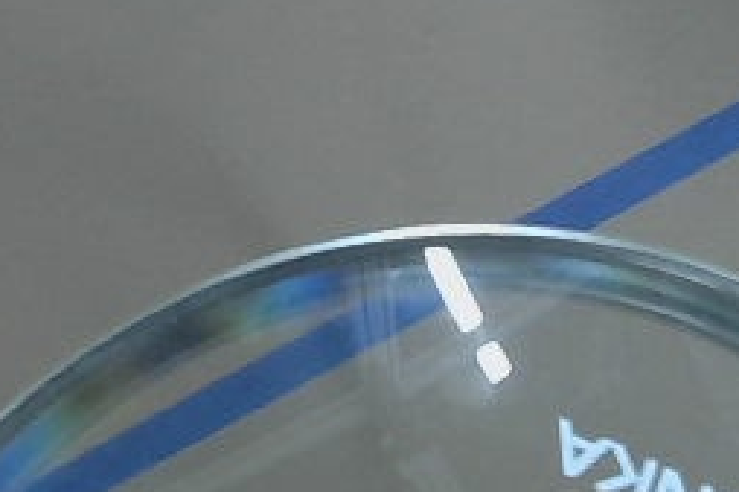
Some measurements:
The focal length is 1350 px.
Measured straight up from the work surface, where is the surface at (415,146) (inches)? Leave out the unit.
0.0

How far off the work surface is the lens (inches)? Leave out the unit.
12.2

